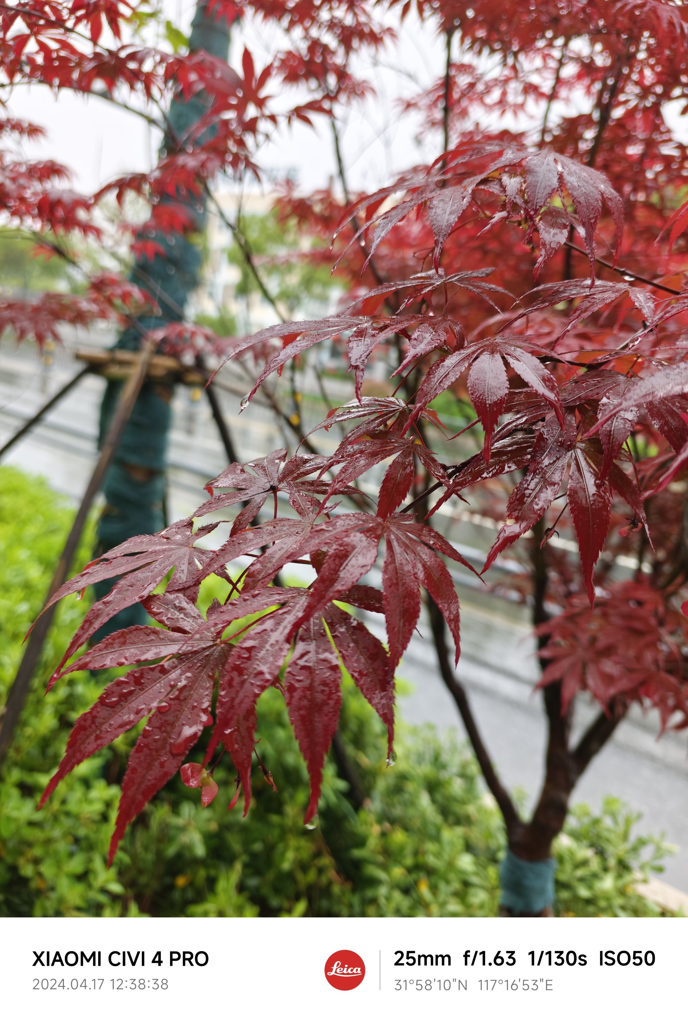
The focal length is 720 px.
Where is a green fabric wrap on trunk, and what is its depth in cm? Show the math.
Pixel: (526, 884)
Endpoints: (509, 849), (538, 912)
Apparent span = sqrt((538 - 509)**2 + (912 - 849)**2) = 69 px
Actual span ~ 10.7 cm
Depth = focal length * actual span / apparent span = 720 * 10.7 / 69 = 111.7 cm
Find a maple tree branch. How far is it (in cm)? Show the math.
Pixel: (470, 720)
Endpoints: (427, 595), (511, 833)
Apparent span = sqrt((511 - 427)**2 + (833 - 595)**2) = 252 px
Actual span ~ 39.0 cm
Depth = focal length * actual span / apparent span = 720 * 39.0 / 252 = 111.4 cm
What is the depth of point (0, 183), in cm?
101.6
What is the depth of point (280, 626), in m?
0.424
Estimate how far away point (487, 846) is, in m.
1.346
